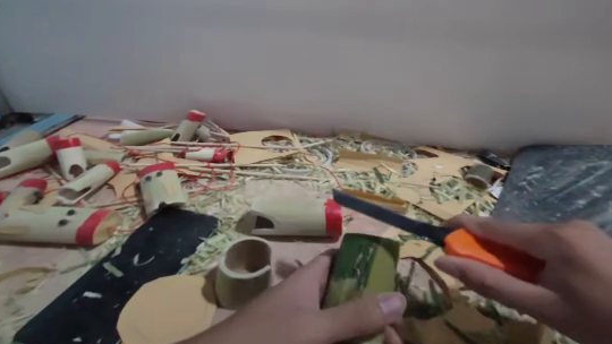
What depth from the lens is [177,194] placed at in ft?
1.442

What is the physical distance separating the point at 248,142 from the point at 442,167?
28.1 centimetres

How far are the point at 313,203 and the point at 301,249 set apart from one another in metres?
0.063

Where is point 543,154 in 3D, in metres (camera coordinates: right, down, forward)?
(0.339, -0.031, 0.497)

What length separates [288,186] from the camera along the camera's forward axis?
0.491m

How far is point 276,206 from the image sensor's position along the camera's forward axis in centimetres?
39.5

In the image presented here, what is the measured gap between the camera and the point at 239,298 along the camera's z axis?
0.339m

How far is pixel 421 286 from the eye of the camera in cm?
36.7

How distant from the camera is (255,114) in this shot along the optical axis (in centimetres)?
65.3

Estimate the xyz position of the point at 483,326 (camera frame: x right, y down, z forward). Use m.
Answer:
(0.141, 0.150, 0.334)

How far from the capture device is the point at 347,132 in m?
0.575

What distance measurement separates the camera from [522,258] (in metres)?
0.253

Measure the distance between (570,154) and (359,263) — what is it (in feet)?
1.249

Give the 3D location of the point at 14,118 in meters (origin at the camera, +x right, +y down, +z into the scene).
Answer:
(-0.527, -0.132, 0.667)

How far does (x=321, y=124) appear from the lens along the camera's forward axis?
2.099 ft

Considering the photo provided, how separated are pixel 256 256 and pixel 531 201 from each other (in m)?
0.314

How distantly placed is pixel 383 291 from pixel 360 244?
0.133ft
